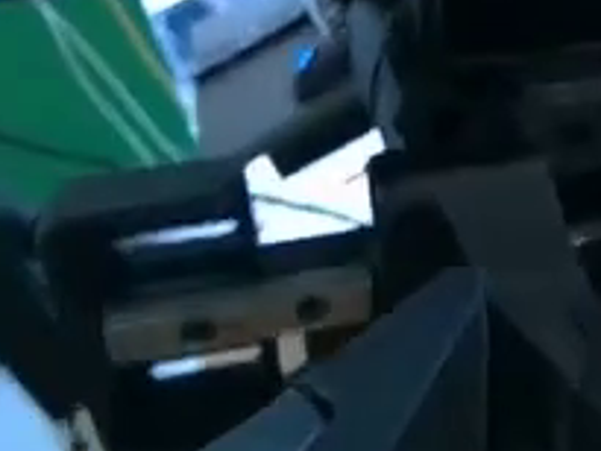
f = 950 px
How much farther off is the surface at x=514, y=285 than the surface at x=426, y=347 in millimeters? 60 millimeters
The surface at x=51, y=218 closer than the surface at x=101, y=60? Yes
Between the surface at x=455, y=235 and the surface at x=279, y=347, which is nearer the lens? The surface at x=455, y=235
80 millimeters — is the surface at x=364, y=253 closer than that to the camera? No
